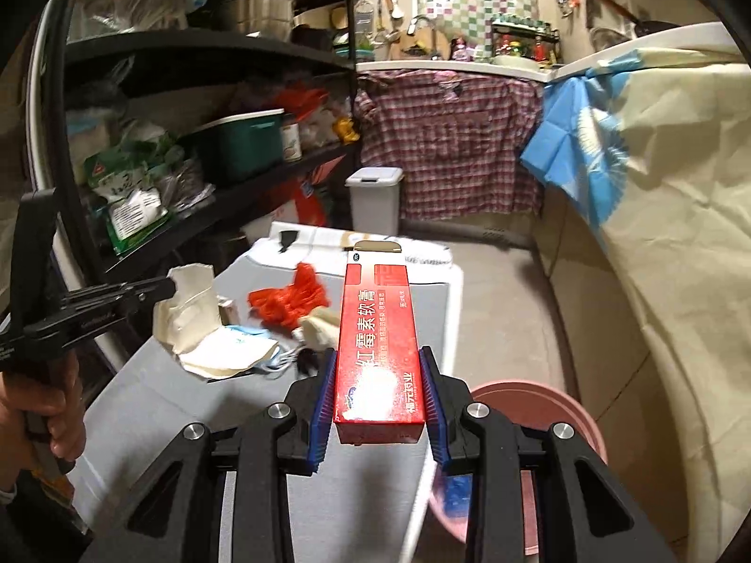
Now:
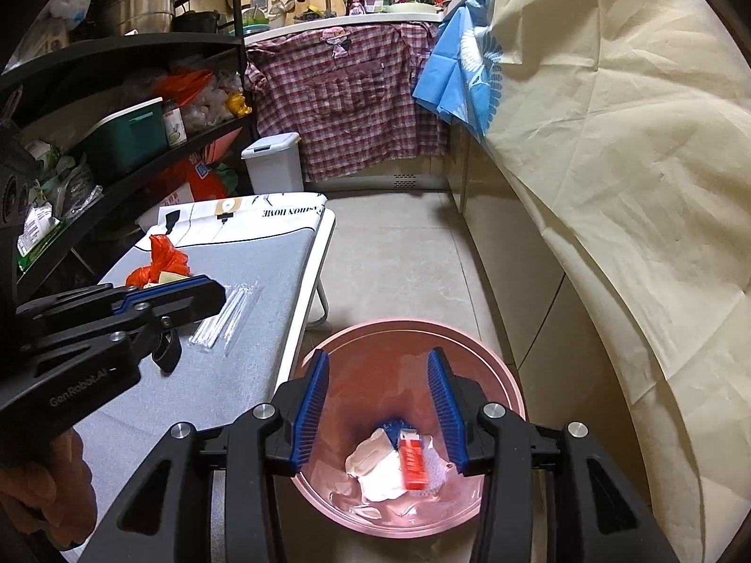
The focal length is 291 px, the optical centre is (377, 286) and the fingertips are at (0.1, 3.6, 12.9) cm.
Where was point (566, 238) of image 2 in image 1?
[662, 337]
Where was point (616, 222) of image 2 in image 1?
[699, 335]
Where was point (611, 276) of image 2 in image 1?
[690, 372]
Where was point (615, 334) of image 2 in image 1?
[684, 411]
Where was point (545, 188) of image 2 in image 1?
[652, 293]
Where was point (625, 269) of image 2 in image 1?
[699, 370]
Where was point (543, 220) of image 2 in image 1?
[645, 317]
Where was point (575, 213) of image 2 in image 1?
[673, 321]
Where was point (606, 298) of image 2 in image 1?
[682, 388]
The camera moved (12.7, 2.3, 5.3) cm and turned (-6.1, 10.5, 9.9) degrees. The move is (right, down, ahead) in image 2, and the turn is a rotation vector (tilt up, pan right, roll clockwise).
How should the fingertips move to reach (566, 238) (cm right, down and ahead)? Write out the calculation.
In image 1: (662, 337)
Lens distortion: too large to triangulate
Depth: about 22.0 cm
Right of the camera: about 17.1 cm
Down from the camera: about -4.4 cm
From the fingertips = (right, down, depth) - fingertips = (17.1, -4.4, 22.0) - (0.1, 3.6, 12.9) = (17.0, -8.0, 9.1) cm
Between the fingers? no
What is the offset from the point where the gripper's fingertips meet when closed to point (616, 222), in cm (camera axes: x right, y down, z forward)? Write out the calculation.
In image 1: (699, 335)
Lens distortion: too large to triangulate
Depth: about 15.1 cm
Right of the camera: about 17.0 cm
Down from the camera: about -4.6 cm
From the fingertips = (right, down, depth) - fingertips = (17.0, -4.6, 15.1) - (0.1, 3.6, 12.9) = (16.9, -8.2, 2.2) cm
Between the fingers? no
